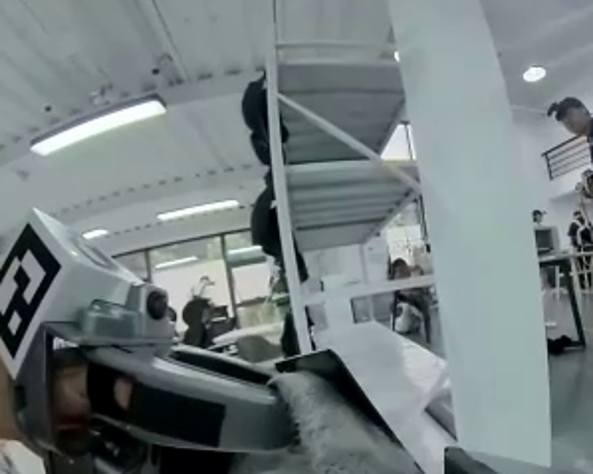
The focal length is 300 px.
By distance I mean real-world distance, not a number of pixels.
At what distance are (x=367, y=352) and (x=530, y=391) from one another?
110.2 cm

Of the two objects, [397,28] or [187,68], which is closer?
[397,28]

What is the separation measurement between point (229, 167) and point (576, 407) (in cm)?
439.5

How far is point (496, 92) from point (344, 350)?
5.253 feet

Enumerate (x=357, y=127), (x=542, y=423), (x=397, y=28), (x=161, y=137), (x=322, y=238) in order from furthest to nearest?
1. (x=161, y=137)
2. (x=322, y=238)
3. (x=357, y=127)
4. (x=397, y=28)
5. (x=542, y=423)

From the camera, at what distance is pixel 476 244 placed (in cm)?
68.2

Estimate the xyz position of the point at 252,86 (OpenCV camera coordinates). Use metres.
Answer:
(-0.167, -0.510, 1.058)

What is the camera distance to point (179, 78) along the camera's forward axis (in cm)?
249.1

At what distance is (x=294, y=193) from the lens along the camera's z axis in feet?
4.067

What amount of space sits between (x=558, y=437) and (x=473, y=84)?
4.339 feet

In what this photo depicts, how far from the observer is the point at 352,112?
4.679ft

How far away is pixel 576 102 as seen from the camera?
50.80 inches

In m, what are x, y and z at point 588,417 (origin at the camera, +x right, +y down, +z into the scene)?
(1.171, 0.726, 0.687)

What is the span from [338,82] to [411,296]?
3049 millimetres

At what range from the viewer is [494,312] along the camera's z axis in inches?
25.31

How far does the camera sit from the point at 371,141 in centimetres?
173.1

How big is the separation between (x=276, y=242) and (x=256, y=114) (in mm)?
427

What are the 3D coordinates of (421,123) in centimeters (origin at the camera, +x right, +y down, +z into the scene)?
(35.5, -36.1, 86.2)

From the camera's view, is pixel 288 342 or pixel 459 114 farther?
pixel 288 342

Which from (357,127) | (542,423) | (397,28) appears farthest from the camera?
(357,127)

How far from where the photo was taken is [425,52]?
819 mm

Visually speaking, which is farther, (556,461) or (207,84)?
(207,84)

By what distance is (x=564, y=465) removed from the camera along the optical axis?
1.708 ft
